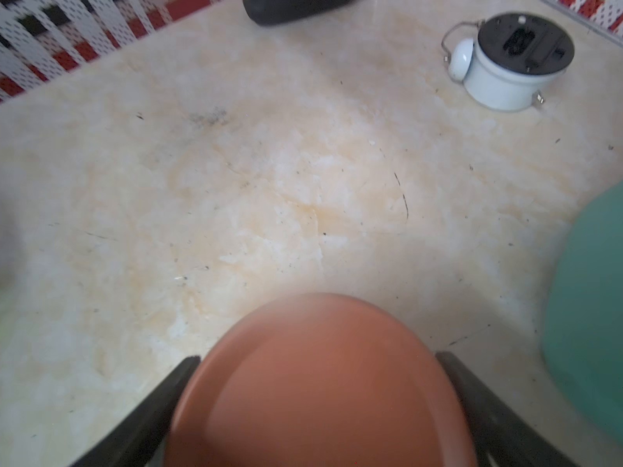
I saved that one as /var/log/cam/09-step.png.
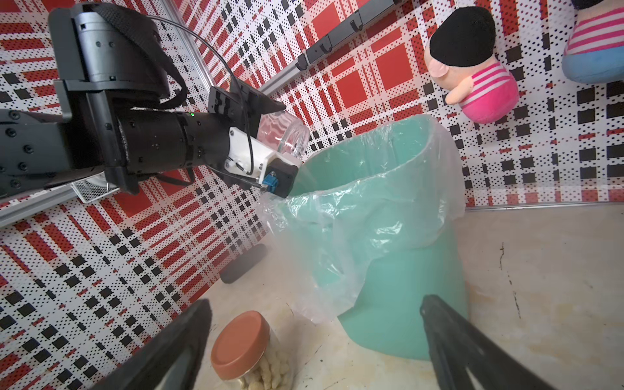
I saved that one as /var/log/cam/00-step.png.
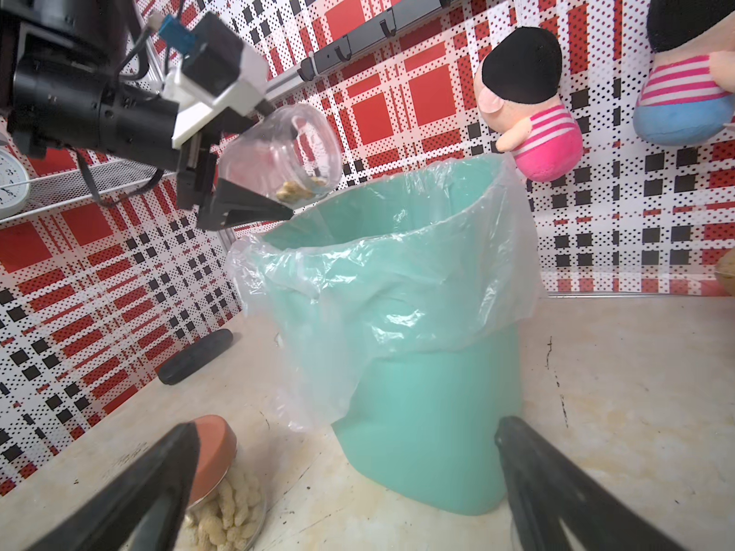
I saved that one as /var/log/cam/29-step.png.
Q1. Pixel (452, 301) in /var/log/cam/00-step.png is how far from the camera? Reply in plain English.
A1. Roughly 26.4 cm from the viewpoint.

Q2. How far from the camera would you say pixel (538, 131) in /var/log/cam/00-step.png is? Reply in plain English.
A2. Around 41.7 cm.

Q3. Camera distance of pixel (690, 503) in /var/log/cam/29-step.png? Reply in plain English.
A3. Roughly 26.2 cm from the viewpoint.

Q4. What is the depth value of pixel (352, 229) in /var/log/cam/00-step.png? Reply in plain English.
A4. About 21.7 cm.

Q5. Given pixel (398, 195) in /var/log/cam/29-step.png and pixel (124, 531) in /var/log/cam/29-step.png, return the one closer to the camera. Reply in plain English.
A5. It's pixel (124, 531) in /var/log/cam/29-step.png.

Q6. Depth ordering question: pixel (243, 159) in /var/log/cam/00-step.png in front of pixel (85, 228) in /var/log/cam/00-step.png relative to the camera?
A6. Yes

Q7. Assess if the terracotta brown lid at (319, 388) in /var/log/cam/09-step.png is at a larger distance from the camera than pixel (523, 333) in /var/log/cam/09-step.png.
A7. No

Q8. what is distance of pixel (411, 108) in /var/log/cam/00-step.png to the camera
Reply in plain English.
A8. I'd say 51.8 cm.

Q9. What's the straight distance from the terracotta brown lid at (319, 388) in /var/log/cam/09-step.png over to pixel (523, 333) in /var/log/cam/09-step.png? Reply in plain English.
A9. I get 20.7 cm.

